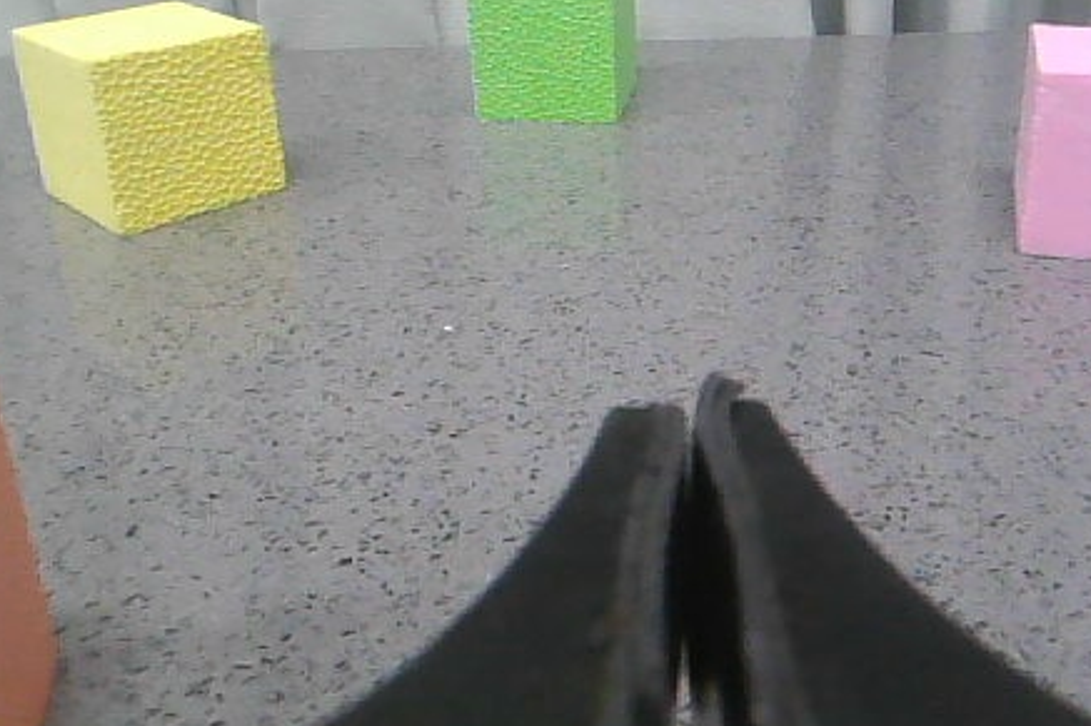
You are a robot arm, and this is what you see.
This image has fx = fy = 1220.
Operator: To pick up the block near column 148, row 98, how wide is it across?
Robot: 84 mm.
